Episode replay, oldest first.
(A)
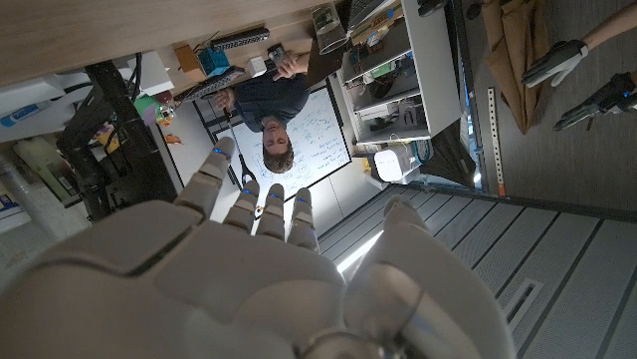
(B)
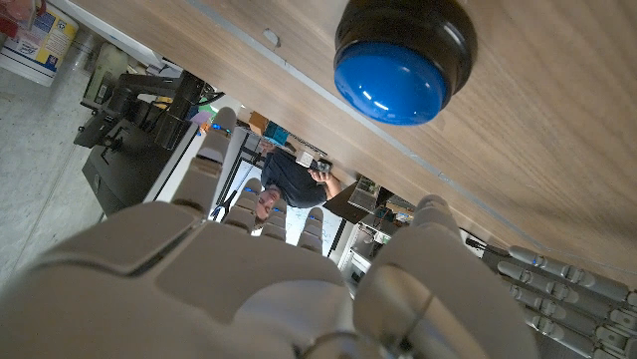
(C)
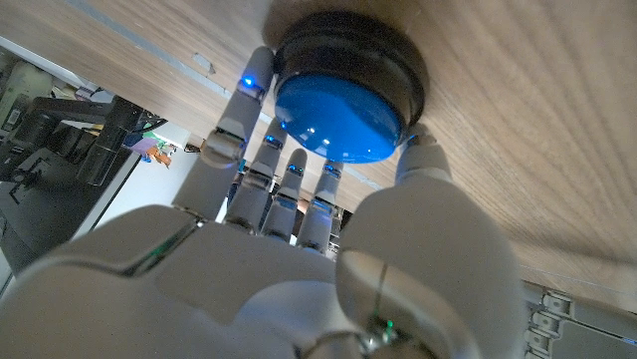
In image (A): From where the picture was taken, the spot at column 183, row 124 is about 191 cm away.
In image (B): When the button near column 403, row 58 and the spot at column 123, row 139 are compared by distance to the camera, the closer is the button near column 403, row 58.
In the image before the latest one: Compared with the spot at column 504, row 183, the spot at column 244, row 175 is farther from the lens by 165 cm.
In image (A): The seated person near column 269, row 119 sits 126 cm from the camera.
